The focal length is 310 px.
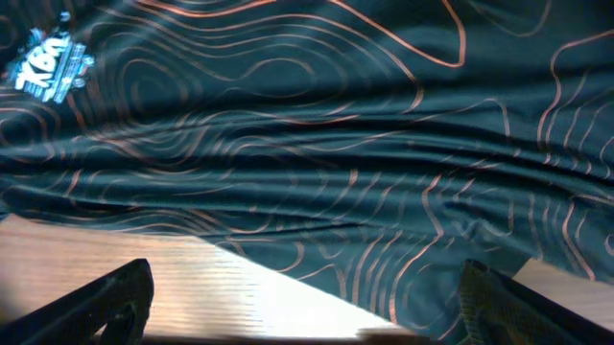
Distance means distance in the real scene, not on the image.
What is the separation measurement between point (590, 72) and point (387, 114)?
0.140 meters

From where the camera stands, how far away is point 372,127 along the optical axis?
24.5 centimetres

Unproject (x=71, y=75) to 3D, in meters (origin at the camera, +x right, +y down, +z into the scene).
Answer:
(-0.196, -0.081, 0.259)

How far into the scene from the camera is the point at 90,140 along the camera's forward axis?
0.272 m

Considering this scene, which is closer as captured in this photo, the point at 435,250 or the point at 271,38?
the point at 271,38

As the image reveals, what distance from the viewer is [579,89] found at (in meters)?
0.220

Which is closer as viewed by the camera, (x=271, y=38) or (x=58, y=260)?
(x=271, y=38)

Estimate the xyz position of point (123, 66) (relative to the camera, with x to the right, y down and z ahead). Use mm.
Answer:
(-150, -87, 257)

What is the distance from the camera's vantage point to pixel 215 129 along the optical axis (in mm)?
259

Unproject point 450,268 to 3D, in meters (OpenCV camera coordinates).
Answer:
(0.127, 0.085, 0.269)

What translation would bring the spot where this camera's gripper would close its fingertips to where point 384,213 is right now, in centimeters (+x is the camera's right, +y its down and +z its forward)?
(6.6, 0.0, 16.0)

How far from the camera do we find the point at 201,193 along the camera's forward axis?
273mm

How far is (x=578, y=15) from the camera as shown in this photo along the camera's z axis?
0.206m

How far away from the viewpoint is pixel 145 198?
0.281m

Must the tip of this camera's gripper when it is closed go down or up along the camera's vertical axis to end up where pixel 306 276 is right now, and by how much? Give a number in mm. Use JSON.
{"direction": "down", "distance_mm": 62}

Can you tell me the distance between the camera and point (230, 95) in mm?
253

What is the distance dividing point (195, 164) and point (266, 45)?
0.382ft

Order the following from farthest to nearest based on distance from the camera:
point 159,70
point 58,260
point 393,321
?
1. point 58,260
2. point 393,321
3. point 159,70

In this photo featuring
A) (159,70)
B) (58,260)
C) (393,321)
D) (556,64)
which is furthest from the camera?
(58,260)

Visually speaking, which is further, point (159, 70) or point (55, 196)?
point (55, 196)

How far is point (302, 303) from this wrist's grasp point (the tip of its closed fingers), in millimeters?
218

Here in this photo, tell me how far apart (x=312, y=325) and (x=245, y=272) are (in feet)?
0.271

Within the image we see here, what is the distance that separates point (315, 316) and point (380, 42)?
24.7 cm

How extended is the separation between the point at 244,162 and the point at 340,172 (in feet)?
0.266

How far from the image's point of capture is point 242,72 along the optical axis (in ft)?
0.814

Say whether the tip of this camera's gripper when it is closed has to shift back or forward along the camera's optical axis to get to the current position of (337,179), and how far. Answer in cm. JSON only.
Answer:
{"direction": "forward", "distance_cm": 16.0}

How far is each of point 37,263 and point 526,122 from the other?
46.9 centimetres
